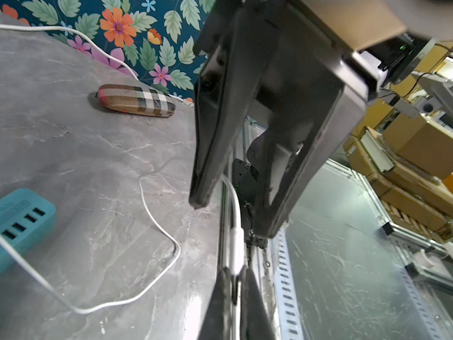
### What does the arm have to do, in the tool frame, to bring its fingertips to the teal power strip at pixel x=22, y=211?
left: 237 millimetres, then down: 85 millimetres, then forward: 138 millimetres

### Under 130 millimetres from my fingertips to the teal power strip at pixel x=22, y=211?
no

